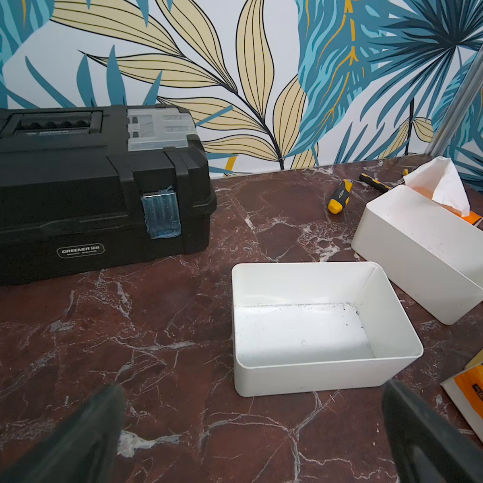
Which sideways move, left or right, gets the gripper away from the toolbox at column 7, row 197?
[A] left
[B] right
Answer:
B
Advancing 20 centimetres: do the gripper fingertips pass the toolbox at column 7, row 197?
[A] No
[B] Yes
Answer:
A
